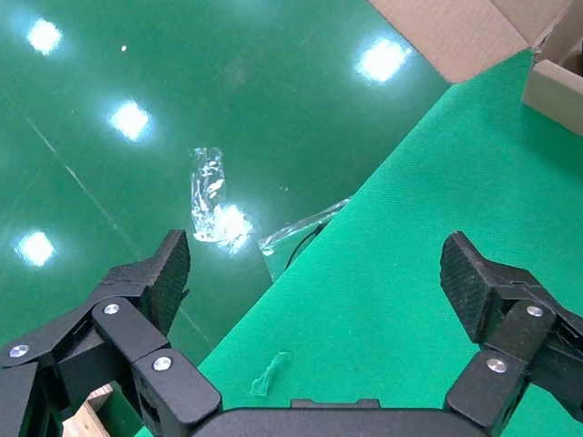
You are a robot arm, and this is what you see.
**Question:** For the log: distance between the surface at x=550, y=233 and the surface at x=127, y=317? No need to be exact. Reply in plain English.
**Answer:** About 25 cm.

**Question:** Give me the depth of the surface at x=508, y=377. No need to be exact. Reply in plain English.
**Answer:** 8 cm.

**Question:** Range to the surface at x=285, y=221? No need to be exact. Reply in plain English.
**Answer:** 33 cm.

**Question:** Which is nearer to the camera, would you say: the surface at x=550, y=233 or the surface at x=321, y=331? Reply in plain English.
**Answer:** The surface at x=550, y=233 is nearer the lens.

**Question:** I want to know how far the surface at x=579, y=154 is from the camera. No need to be exact. Reply in plain English.
**Answer:** Estimated at 24 cm.

**Question:** Between the surface at x=579, y=154 and the surface at x=27, y=25, how far is it? No need to be exact. Reply in plain English.
**Answer:** 64 cm or so.

